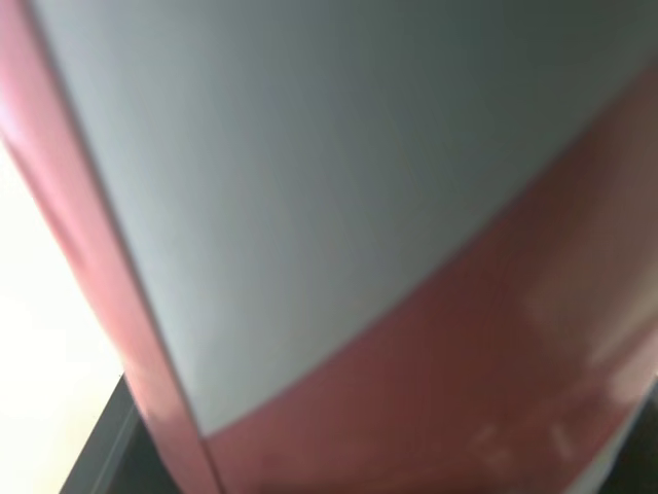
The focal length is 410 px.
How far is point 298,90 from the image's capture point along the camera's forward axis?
0.132ft

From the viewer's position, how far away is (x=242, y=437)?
0.05m

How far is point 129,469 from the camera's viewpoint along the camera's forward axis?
0.199 ft

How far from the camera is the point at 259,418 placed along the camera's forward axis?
52mm

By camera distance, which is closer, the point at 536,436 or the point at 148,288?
the point at 148,288

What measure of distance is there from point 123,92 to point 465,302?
0.04 meters

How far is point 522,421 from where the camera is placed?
60 millimetres

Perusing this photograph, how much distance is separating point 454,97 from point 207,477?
63 millimetres

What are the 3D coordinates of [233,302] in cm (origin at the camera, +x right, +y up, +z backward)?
(-1.1, -0.6, -4.7)

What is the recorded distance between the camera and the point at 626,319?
0.258 ft

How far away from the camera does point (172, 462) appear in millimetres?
64

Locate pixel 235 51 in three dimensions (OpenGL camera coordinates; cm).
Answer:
(-0.9, 1.9, -3.9)

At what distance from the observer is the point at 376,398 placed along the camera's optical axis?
49 mm

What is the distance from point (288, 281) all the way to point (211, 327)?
12 millimetres

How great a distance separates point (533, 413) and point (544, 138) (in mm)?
45

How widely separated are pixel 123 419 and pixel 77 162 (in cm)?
4.2

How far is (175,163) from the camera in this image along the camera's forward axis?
0.141ft

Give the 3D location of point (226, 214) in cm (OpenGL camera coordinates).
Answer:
(-1.1, 0.3, -4.4)

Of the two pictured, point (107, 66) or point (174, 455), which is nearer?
point (107, 66)

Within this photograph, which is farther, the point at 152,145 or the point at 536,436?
the point at 536,436

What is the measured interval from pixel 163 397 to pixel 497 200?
0.05m
